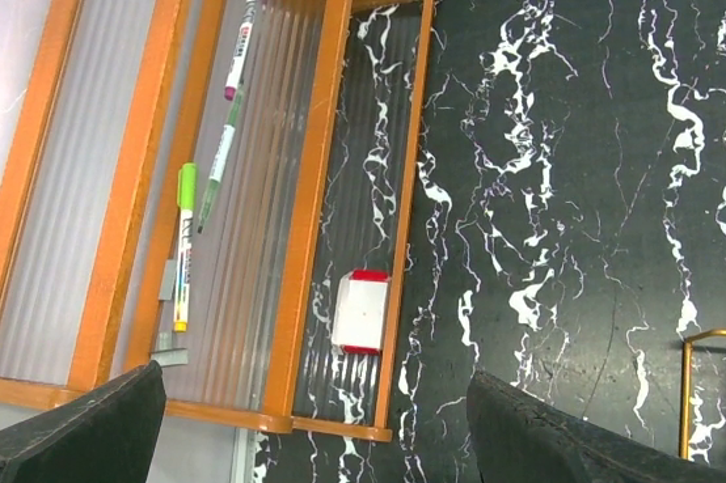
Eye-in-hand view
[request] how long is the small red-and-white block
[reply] 80 millimetres
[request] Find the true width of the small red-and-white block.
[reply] 47 millimetres
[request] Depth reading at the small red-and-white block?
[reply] 495 millimetres
